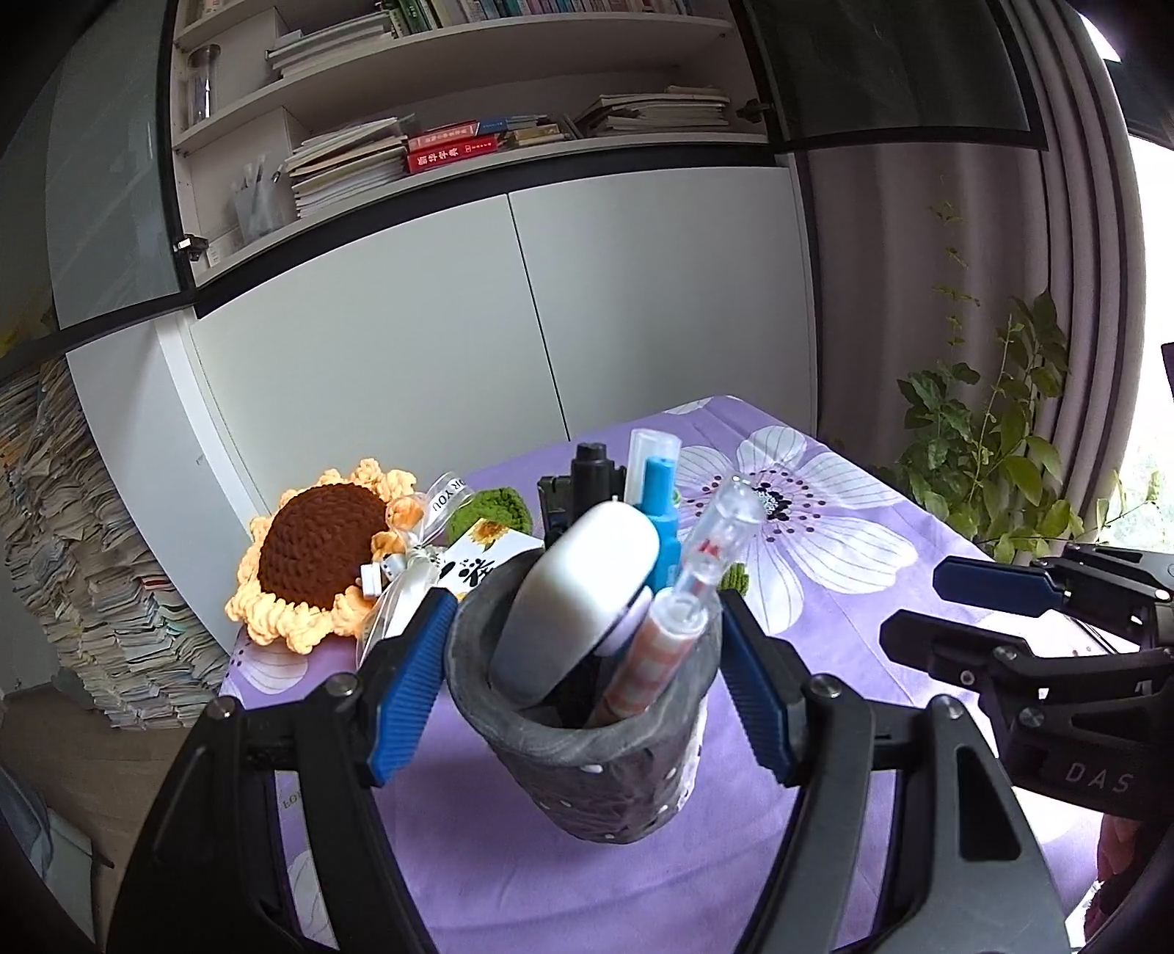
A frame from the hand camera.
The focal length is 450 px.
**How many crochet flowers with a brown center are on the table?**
There is one crochet flower with a brown center.

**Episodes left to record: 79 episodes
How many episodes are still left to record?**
79 episodes

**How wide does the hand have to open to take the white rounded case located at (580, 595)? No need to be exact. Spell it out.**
sixteen millimetres

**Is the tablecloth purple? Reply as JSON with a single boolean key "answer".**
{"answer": true}

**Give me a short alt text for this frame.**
A gripper with blue pads is around a gray cup of pens, with a crochet flower on the table behind it.

